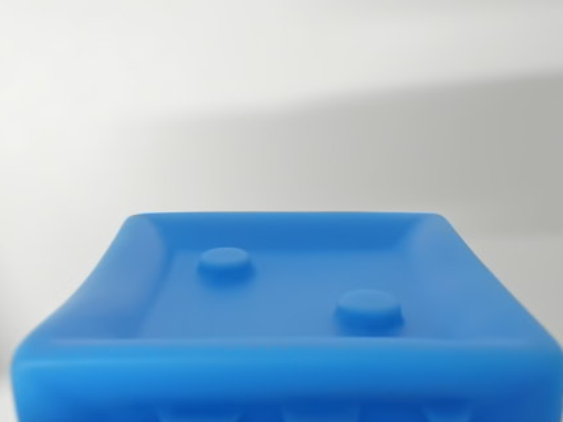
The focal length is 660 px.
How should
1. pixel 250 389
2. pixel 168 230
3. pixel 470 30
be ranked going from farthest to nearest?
pixel 470 30
pixel 168 230
pixel 250 389

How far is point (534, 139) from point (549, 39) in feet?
0.110

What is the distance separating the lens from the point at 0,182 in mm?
245

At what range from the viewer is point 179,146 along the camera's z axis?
23.9cm

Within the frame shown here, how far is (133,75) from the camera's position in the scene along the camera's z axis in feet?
0.765

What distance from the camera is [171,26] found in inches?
9.00

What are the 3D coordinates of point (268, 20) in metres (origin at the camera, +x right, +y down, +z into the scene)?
(-0.004, -0.064, 0.227)

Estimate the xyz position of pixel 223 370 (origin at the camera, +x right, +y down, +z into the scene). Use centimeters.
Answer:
(-0.6, 1.7, 6.9)

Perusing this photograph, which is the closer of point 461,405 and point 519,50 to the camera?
point 461,405

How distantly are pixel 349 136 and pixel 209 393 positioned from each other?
0.574ft

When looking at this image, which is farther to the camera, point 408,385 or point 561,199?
point 561,199

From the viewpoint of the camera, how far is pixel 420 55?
0.228 meters

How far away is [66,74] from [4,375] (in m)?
0.122

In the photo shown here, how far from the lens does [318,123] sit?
0.235 metres

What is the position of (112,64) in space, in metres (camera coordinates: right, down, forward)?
(-0.058, -0.050, 0.233)

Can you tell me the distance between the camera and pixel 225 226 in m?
0.105

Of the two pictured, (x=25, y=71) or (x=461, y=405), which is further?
(x=25, y=71)

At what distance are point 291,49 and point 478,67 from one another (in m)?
0.064

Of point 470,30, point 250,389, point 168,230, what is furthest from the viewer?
point 470,30

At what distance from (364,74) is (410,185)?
0.043 meters

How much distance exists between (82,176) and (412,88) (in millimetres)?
122

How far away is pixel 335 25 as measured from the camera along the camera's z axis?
0.743ft

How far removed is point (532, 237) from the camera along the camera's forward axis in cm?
24.3
